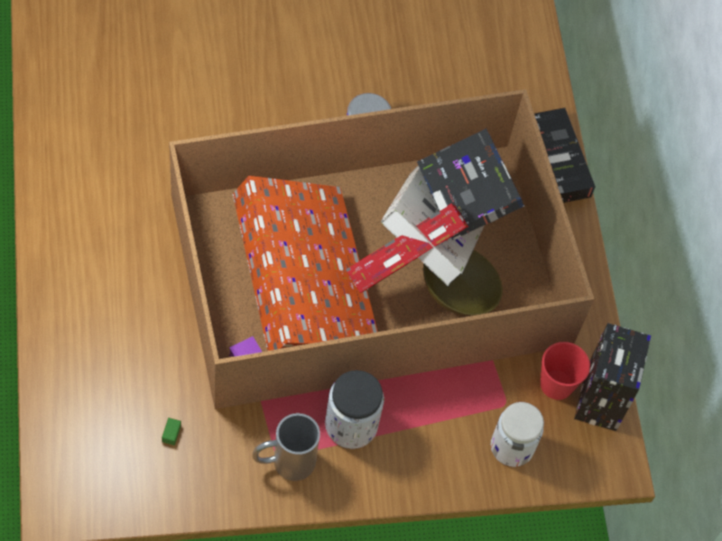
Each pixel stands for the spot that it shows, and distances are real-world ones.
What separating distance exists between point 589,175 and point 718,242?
0.263m

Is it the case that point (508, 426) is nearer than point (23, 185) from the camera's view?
Yes

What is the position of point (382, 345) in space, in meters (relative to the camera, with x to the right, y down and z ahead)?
(0.033, 0.116, 2.586)

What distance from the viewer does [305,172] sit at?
9.364 feet

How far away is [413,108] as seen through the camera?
275.3cm

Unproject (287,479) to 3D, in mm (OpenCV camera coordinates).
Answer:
(-115, 326, 2609)

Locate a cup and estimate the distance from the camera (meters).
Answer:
(563, 370), 2.728 meters

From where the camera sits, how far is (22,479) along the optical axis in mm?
2576

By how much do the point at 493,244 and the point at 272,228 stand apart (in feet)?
1.314

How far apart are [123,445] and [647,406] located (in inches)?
42.94

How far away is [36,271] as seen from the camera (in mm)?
2746

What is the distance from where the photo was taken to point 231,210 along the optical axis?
282.7 cm

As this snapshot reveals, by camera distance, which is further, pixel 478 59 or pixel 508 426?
pixel 478 59

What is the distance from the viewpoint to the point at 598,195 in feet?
11.336

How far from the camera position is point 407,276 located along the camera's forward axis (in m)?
2.795

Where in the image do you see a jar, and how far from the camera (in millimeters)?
(517, 434), 2562 millimeters

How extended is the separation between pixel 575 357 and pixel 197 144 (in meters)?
0.699

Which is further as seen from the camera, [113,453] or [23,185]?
[23,185]

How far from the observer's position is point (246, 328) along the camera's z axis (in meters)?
2.725
